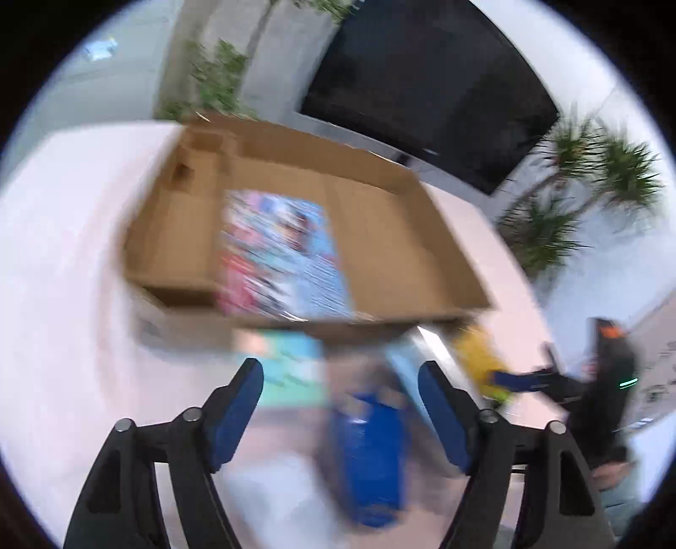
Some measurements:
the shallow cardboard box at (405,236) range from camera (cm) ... 46.5
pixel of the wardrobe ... not in frame
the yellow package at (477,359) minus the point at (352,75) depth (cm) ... -36.1
